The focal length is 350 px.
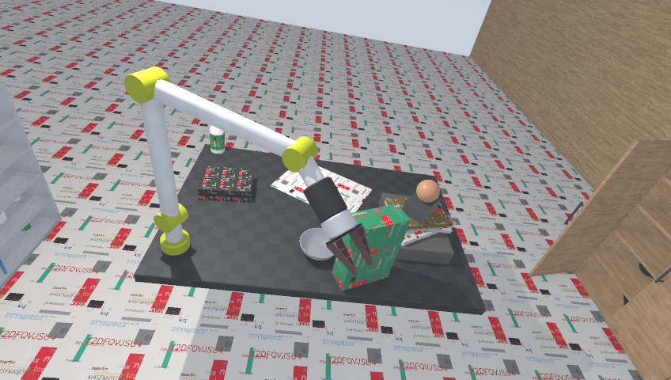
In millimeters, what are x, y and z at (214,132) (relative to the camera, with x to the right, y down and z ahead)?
(-424, -200, 1235)

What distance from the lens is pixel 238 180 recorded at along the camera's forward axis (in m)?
1.122

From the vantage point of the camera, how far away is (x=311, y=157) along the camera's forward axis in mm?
707

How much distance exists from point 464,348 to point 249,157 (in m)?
1.223

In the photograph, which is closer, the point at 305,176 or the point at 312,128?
the point at 305,176

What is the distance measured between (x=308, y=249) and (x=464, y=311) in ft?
1.484

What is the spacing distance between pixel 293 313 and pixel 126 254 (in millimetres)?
817

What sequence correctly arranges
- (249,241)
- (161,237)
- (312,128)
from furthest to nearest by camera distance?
1. (312,128)
2. (249,241)
3. (161,237)

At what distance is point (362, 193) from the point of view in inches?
49.23

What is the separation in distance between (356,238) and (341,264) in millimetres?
203

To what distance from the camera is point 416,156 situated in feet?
9.093

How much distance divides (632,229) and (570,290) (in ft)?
1.440

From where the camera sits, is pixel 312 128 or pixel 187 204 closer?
pixel 187 204

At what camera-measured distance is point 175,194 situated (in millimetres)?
823

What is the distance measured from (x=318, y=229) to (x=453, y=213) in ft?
4.896

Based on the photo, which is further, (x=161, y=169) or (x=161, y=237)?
(x=161, y=237)

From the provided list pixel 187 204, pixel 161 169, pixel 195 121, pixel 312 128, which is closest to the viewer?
pixel 161 169

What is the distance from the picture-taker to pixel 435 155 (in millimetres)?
2832

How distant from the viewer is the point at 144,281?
0.868 m

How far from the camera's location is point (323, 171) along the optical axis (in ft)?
4.313

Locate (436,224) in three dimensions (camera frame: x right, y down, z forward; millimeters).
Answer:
(299, 102, 1050)

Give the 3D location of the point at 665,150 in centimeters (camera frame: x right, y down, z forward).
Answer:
(140.5, -16.7, 150.5)

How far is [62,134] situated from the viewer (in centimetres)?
223.3
